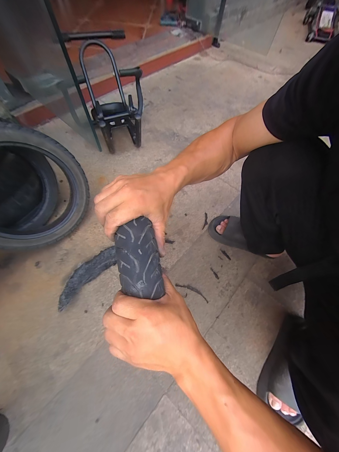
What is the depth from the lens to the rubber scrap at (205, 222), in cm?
66.5
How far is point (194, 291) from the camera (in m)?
0.55
